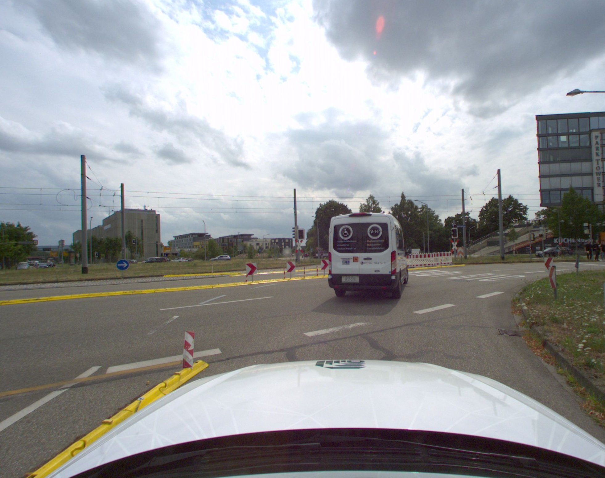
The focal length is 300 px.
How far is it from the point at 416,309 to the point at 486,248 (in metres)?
69.8

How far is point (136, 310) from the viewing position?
316 inches

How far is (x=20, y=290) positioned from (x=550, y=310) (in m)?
18.8

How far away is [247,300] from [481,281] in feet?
31.3

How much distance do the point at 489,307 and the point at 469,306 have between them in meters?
0.44

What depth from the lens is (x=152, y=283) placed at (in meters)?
14.8

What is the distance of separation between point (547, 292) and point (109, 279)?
63.1 feet

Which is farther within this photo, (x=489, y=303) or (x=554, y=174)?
(x=554, y=174)

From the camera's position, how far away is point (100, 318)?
7296mm

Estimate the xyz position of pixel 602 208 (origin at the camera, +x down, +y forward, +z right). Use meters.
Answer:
(-4.87, 42.99, 48.33)

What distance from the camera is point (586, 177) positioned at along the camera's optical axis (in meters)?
56.1

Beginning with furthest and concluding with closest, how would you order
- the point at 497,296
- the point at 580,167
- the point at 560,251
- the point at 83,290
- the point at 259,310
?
the point at 580,167 → the point at 560,251 → the point at 83,290 → the point at 497,296 → the point at 259,310

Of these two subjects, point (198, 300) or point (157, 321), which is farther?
point (198, 300)

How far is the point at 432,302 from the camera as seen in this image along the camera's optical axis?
7.57 m

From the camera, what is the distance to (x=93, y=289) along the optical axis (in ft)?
43.6

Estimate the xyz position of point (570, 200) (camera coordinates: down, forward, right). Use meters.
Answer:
(-6.26, 44.16, 43.86)

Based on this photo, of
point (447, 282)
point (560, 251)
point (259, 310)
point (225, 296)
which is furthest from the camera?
point (560, 251)

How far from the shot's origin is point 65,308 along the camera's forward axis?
886 cm

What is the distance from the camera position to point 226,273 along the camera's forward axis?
59.6 feet

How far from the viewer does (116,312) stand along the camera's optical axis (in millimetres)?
7951

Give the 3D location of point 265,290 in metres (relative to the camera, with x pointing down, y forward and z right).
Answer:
(1.83, 10.90, -1.26)

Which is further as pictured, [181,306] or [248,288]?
[248,288]

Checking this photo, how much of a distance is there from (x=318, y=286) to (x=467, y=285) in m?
5.70
